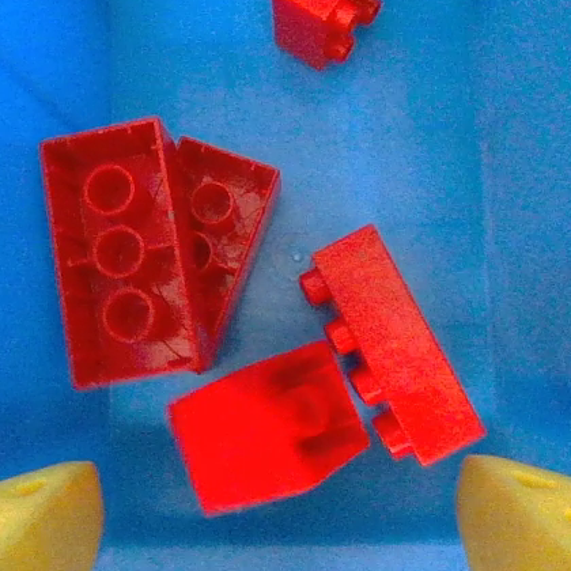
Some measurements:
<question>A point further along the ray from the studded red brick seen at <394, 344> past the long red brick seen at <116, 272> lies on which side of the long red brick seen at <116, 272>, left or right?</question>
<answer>left</answer>
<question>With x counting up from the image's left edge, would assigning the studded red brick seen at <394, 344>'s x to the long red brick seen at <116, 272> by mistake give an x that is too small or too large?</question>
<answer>too large</answer>
